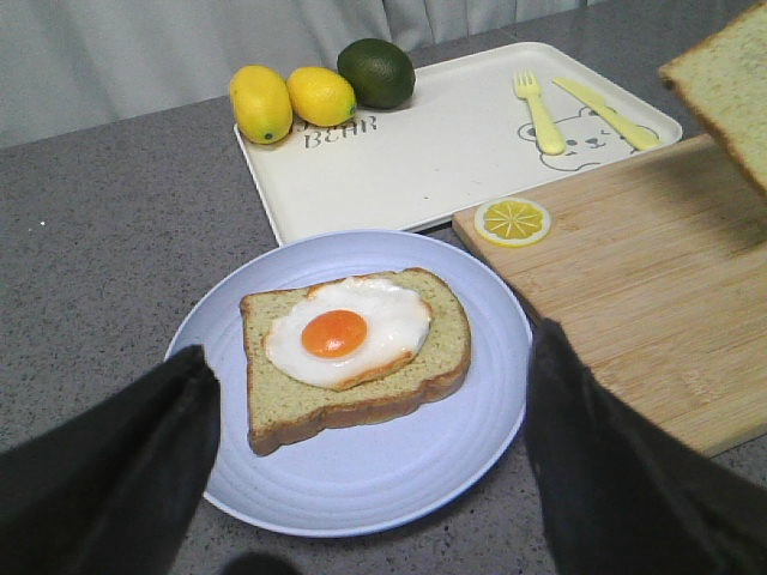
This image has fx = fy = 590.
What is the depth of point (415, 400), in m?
0.342
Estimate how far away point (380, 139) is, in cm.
59.1
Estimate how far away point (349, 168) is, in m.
0.558
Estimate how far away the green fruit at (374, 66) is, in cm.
59.8
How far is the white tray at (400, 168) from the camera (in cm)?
59.5
